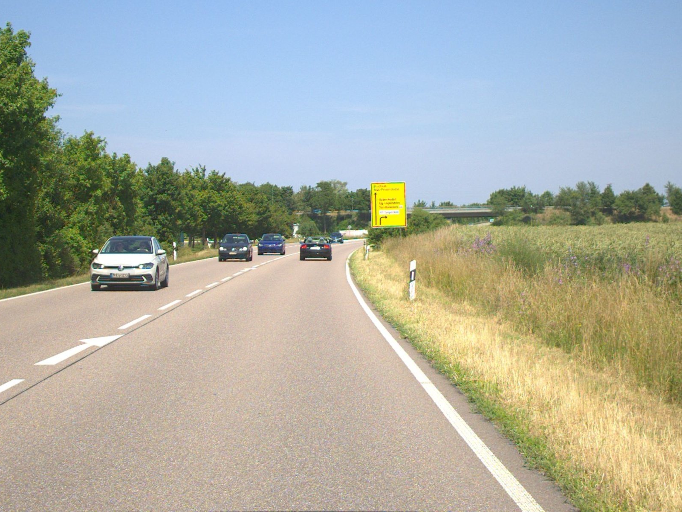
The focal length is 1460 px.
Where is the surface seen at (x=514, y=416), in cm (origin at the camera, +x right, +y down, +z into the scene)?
(140, 128, 1183)

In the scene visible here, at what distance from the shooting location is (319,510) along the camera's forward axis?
8095mm

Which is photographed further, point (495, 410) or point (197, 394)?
point (197, 394)

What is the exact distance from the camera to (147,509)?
8069 millimetres

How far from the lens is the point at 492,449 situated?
34.3ft

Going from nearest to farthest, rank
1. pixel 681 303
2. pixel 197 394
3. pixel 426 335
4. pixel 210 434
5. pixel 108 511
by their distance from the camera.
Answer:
pixel 108 511, pixel 210 434, pixel 197 394, pixel 681 303, pixel 426 335

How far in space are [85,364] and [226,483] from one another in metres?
8.10

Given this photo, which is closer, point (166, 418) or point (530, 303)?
point (166, 418)

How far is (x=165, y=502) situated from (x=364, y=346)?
1132 cm

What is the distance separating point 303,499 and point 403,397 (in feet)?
17.5

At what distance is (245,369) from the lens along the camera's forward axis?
16258mm

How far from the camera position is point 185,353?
60.3ft

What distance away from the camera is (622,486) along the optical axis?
8664 millimetres

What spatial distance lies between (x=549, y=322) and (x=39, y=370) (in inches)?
398

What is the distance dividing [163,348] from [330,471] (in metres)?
9.97

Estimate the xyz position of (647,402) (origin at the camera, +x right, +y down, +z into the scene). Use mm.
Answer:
(3055, 1447, 14625)

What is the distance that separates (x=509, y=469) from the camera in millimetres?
9551

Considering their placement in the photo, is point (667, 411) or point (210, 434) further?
point (667, 411)

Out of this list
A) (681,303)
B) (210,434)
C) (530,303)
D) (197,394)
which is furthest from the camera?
(530,303)

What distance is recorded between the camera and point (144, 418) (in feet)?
39.1

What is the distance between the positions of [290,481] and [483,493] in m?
1.20

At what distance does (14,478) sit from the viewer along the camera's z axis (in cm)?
895

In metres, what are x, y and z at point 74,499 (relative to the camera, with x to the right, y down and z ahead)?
(-1.51, 1.37, 8.26)
